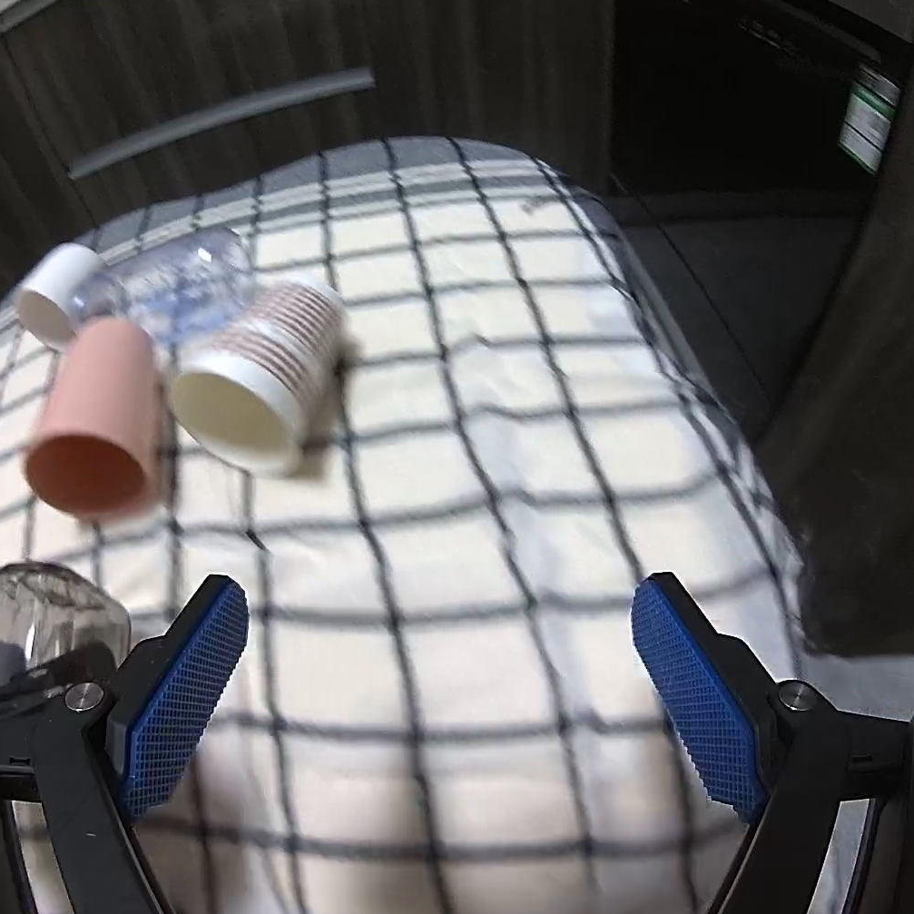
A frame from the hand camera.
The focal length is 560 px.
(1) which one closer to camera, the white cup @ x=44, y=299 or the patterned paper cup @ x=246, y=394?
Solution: patterned paper cup
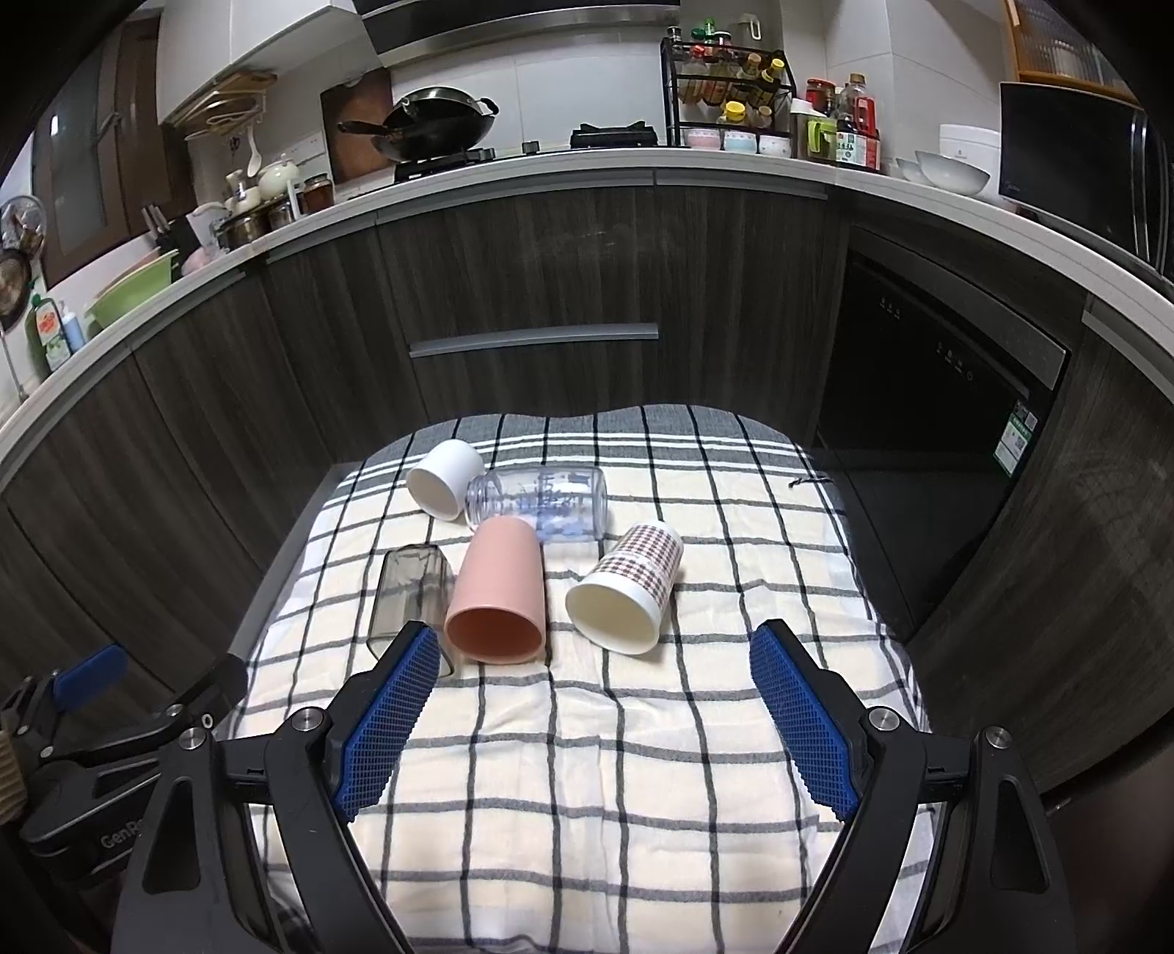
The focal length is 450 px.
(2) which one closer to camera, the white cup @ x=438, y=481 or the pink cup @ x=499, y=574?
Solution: pink cup
